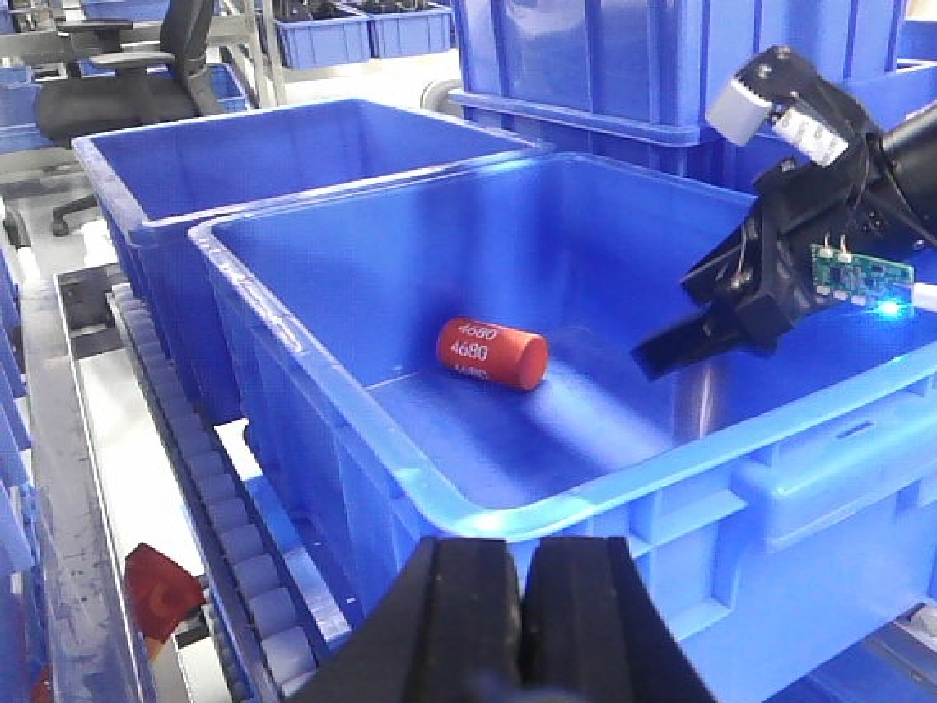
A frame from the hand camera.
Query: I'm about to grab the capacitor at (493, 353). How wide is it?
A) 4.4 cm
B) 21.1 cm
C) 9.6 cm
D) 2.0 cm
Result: A)
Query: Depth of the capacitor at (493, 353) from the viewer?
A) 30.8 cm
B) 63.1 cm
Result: B)
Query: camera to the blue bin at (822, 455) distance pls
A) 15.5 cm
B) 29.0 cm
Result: B)
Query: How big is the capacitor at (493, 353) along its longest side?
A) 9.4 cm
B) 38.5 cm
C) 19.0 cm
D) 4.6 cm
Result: A)
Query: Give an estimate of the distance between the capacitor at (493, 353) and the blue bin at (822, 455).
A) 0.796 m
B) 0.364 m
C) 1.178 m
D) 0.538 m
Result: B)
